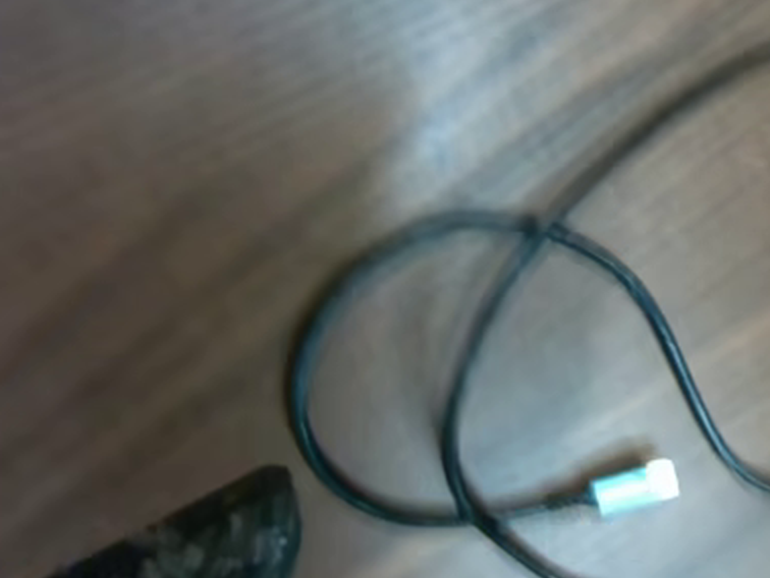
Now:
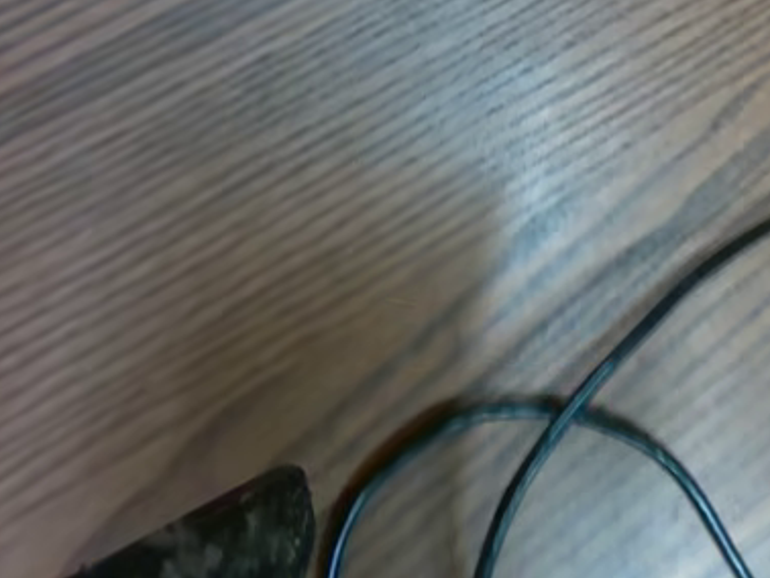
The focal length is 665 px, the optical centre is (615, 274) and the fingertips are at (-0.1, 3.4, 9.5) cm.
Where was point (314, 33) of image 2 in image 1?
out of view
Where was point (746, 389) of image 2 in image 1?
[710, 224]
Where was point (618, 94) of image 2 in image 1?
out of view
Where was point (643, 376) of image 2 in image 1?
[616, 199]
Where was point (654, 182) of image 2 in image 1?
[643, 3]
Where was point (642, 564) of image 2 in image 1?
[602, 385]
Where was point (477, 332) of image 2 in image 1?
[458, 137]
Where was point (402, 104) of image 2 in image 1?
out of view
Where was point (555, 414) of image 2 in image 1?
[530, 233]
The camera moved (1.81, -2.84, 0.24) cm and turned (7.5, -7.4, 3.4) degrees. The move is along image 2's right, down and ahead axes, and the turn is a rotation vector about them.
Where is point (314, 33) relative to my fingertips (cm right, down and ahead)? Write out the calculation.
In image 1: out of view, so can't triangulate
Estimated depth ≈ 17.7 cm
Right of the camera = (x − centre x) × depth ÷ focal length = (314 − 615) × 17.7 ÷ 665 = -8.0 cm
Down from the camera = (y − centre y) × depth ÷ focal length = (33 − 274) × 17.7 ÷ 665 = -6.4 cm
Offset = (right, down, depth) − fingertips = (-8.0, -6.4, 17.7) − (-0.1, 3.4, 9.5) = (-7.9, -9.8, 8.2) cm
If I closed now, would that point be between the fingertips? no
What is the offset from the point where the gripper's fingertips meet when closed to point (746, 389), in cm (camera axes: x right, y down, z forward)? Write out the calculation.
In image 1: (710, 224)
Lens distortion: small
With the camera's turn undone = (710, 224) rotated by (-7.5, 7.4, -3.4) degrees = (799, 303)
Shift in y = 303 − 389 = -86 px
Pixels from centre = 303 − 274 = 29 px
Depth = (focal length × move down − pixels from centre × move ahead) ÷ shift = (665 × (-2.84) − 29 × 0.24) ÷ (-86) = (-1888.6 − 6.96) ÷ (-86) = -1895.56 ÷ (-86) = 22.0 cm
Right of the camera = (x − centre x) × depth ÷ focal length = (746 − 615) × 22.0 ÷ 665 = 4.3 cm
Down from the camera = (y − centre y) × depth ÷ focal length = (389 − 274) × 22.0 ÷ 665 = 3.8 cm
Offset = (right, down, depth) − fingertips = (4.3, 3.8, 22.0) − (-0.1, 3.4, 9.5) = (4.4, 0.4, 12.5) cm
If I closed now, would that point be between the fingertips? no
